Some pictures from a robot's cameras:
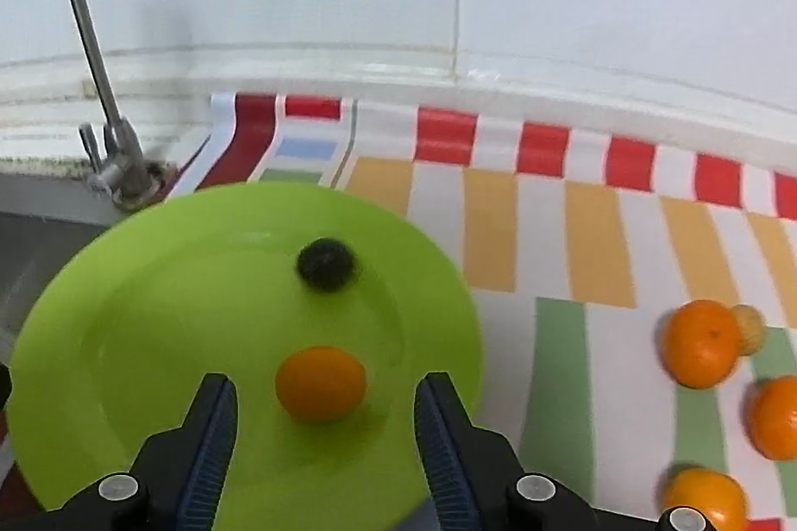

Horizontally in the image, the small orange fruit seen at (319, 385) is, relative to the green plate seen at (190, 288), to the right.
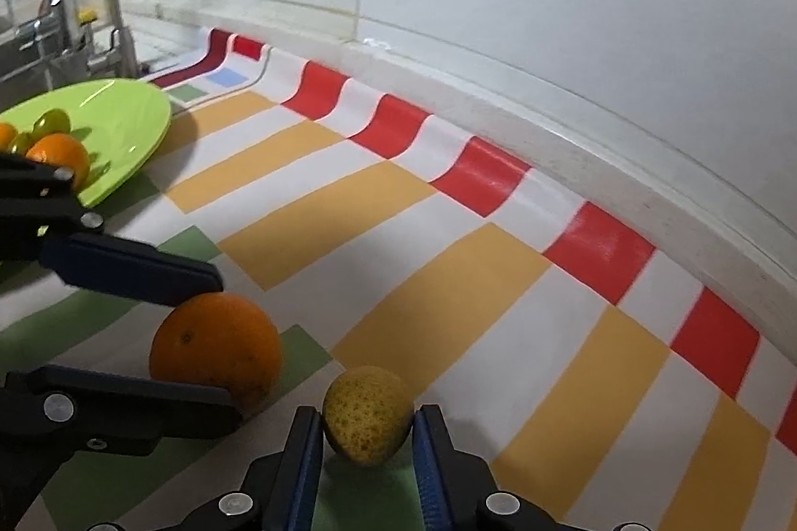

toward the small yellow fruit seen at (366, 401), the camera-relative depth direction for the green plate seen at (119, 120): closer
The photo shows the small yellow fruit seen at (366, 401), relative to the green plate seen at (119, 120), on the right.
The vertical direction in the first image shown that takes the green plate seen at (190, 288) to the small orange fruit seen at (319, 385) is down.
